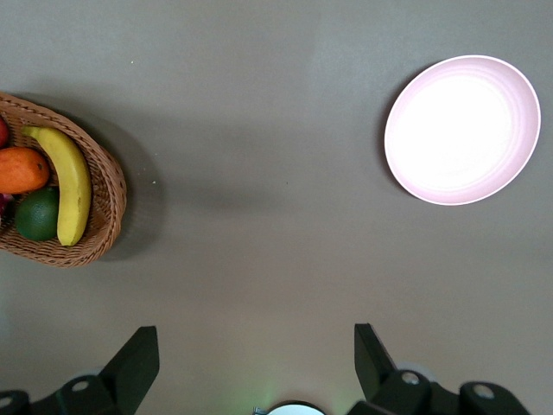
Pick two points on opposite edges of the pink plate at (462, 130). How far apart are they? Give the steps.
Actual span ≈ 19.8 cm
Opposite edges: (462, 56), (462, 204)
Span in the image = 204 − 56 = 148 px
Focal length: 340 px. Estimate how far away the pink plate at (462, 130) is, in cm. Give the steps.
Distance from the camera = focal length × actual span ÷ span in the image = 340 × 19.8 ÷ 148 = 45.5 cm
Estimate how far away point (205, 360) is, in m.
0.639
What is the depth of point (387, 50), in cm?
44.4
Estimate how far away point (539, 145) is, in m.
0.461
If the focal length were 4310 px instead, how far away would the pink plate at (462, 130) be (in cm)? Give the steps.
Distance from the camera = focal length × actual span ÷ span in the image = 4310 × 19.8 ÷ 148 = 576.6 cm
